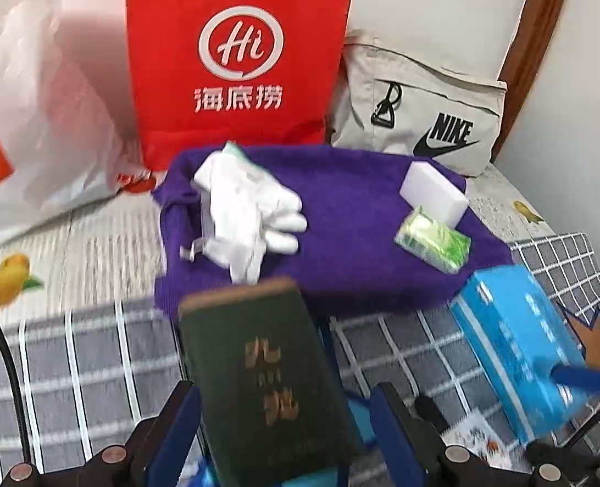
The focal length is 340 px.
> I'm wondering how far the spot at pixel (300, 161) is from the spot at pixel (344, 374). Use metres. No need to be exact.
0.25 m
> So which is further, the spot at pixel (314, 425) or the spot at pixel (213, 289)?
My answer is the spot at pixel (213, 289).
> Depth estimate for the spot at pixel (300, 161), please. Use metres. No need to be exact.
0.40 m or so.
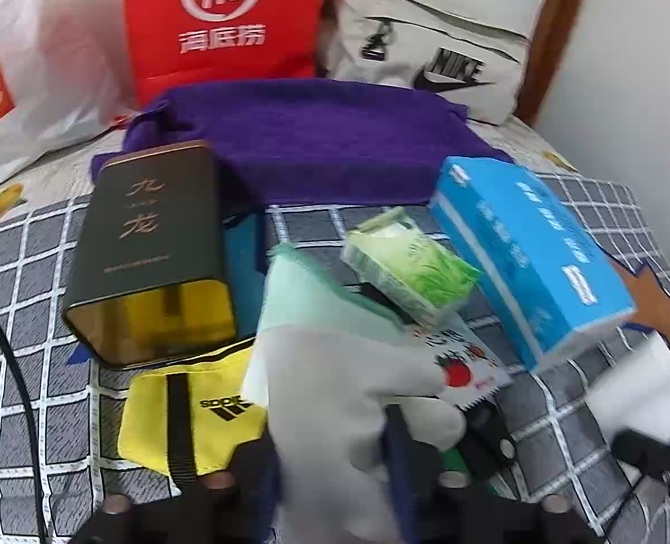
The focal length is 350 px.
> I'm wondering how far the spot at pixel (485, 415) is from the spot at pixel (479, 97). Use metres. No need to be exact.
0.46 m
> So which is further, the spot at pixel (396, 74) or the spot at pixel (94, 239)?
My answer is the spot at pixel (396, 74).
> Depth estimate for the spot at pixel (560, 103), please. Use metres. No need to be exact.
0.57 m or so.
